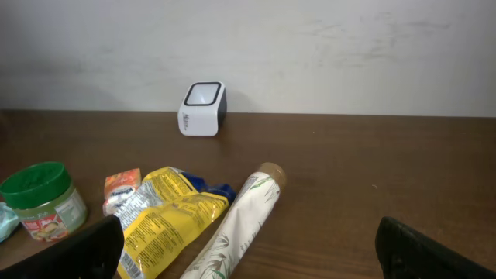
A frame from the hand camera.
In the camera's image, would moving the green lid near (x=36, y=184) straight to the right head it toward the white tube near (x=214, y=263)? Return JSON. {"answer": "yes"}
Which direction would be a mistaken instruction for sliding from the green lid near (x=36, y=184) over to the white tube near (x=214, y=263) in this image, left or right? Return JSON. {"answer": "left"}
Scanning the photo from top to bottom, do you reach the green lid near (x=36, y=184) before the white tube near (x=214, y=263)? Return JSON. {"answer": "yes"}
